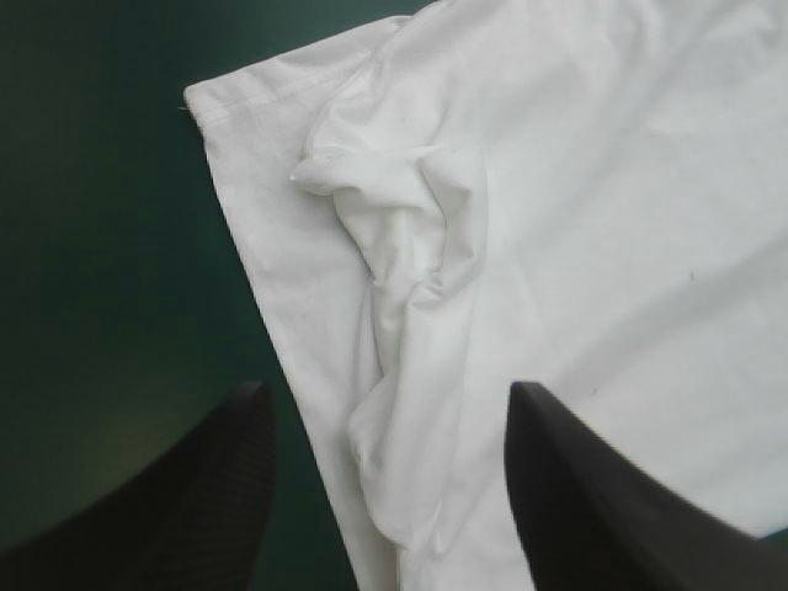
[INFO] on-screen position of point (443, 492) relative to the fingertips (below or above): below
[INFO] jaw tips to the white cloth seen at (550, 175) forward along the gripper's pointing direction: 22.3 cm
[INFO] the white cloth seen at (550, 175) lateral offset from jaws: 8.8 cm right
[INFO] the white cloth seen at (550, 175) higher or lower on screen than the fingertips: higher
